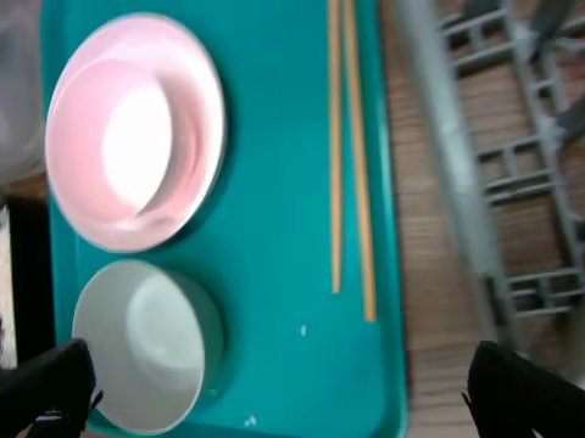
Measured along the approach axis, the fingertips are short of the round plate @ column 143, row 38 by 26.4 cm.
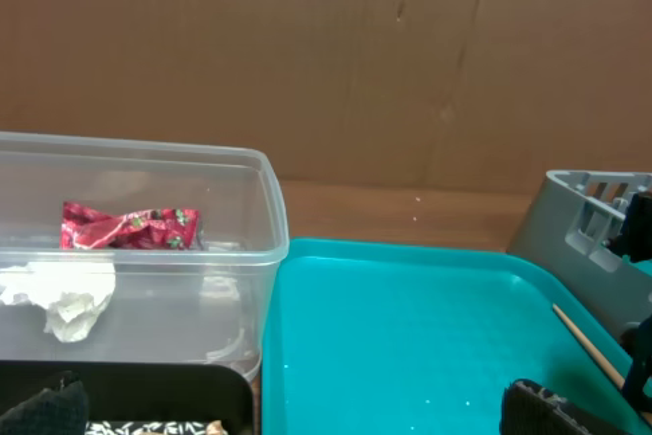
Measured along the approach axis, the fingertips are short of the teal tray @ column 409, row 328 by 23.3 cm.
